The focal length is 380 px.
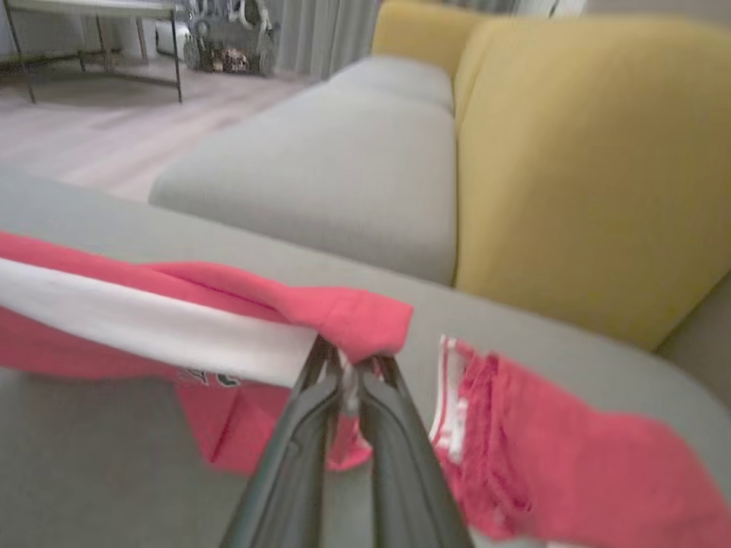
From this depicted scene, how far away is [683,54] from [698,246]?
22.1cm

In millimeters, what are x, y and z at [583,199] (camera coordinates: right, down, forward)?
(265, -91, 476)

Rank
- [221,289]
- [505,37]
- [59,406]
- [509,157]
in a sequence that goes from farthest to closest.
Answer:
1. [505,37]
2. [509,157]
3. [59,406]
4. [221,289]

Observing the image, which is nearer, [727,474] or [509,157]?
[727,474]

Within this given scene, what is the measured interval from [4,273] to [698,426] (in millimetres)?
536

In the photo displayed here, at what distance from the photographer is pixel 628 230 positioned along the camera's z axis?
48.2cm

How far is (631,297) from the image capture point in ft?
1.742

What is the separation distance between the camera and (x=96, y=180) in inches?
50.53

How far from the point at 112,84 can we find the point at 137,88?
0.176m

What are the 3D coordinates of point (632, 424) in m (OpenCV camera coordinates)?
(0.202, 0.114, 0.281)

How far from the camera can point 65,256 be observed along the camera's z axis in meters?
0.127

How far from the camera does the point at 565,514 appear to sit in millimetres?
213

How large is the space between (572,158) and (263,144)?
1.835ft

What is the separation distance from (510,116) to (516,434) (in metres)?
0.559

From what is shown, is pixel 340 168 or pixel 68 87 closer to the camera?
pixel 340 168

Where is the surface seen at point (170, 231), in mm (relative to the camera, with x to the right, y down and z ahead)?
(-234, -51, 443)

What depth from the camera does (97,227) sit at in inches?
16.63

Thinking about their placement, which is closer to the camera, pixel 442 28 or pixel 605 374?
pixel 605 374

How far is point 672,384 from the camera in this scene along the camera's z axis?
0.418 metres

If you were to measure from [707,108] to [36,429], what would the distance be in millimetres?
662

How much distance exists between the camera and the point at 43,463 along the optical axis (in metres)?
0.208

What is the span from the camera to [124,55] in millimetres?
2829

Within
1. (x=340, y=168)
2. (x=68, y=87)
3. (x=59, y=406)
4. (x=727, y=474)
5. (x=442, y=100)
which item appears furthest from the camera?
(x=68, y=87)
